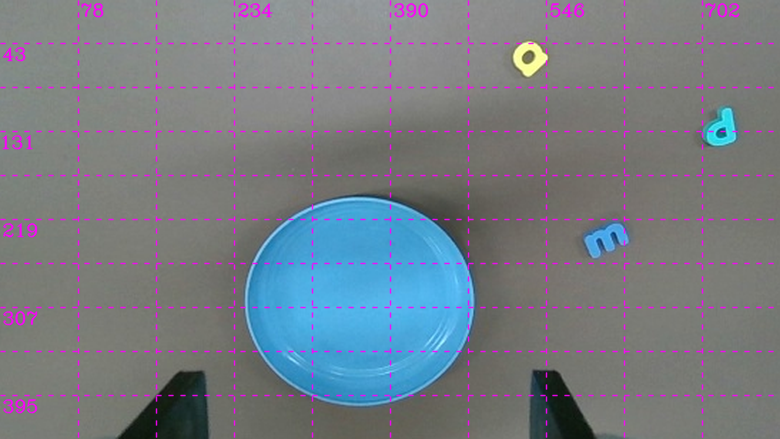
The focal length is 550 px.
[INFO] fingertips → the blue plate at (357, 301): 33.9 cm
